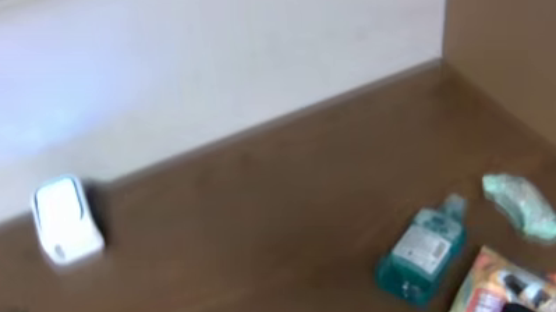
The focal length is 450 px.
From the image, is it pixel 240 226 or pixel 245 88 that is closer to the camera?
pixel 240 226

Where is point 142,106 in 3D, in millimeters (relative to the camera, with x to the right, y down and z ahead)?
(-239, -87, 794)

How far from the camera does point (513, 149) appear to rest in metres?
0.757

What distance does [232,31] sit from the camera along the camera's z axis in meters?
0.769

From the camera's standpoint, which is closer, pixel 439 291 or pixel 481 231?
pixel 439 291

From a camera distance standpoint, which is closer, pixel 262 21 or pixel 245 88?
pixel 262 21

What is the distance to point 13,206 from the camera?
2.690 ft

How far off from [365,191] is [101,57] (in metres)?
0.478

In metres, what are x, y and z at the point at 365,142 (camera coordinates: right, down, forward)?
(0.157, -0.023, 0.829)

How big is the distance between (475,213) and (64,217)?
0.646m

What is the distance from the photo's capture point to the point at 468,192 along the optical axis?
709 millimetres

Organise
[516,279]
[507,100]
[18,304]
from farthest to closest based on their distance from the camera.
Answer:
[507,100] → [18,304] → [516,279]

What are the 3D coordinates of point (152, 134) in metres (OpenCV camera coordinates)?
(-0.234, -0.040, 0.834)

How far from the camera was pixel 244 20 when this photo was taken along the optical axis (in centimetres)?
76.5

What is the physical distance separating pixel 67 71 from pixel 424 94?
2.116ft

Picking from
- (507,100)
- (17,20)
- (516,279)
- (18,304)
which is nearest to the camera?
(516,279)

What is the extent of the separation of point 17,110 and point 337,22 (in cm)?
56.8

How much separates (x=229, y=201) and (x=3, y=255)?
1.399 ft

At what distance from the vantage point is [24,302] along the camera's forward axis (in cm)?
70.2

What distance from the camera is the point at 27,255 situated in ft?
2.548

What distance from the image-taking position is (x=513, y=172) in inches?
28.49

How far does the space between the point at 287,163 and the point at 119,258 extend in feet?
1.100

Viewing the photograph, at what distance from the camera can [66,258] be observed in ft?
2.366
